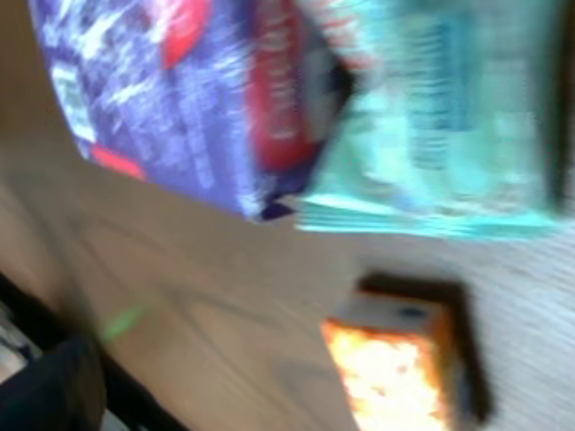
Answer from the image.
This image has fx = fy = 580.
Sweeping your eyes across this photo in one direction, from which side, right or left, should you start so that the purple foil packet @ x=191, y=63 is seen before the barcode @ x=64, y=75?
right
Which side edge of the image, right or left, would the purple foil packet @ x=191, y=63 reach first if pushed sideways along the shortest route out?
left
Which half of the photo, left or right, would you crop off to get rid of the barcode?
left
